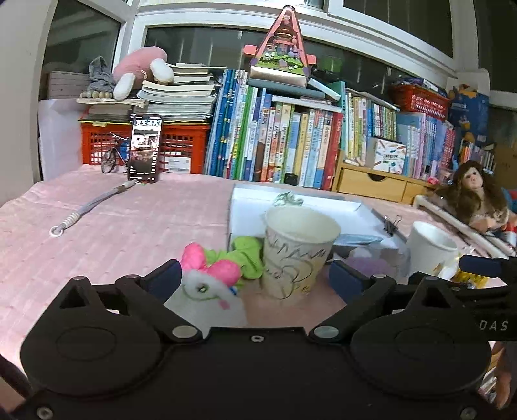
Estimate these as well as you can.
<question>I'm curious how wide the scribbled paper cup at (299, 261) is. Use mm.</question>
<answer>approx. 60 millimeters</answer>
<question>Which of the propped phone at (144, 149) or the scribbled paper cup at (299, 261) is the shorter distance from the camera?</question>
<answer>the scribbled paper cup</answer>
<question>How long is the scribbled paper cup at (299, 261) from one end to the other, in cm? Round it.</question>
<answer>approx. 10 centimeters</answer>
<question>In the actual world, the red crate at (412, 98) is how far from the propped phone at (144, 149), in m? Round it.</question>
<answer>approx. 0.83 meters</answer>
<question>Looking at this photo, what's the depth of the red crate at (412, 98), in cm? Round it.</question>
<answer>approx. 64 centimeters</answer>
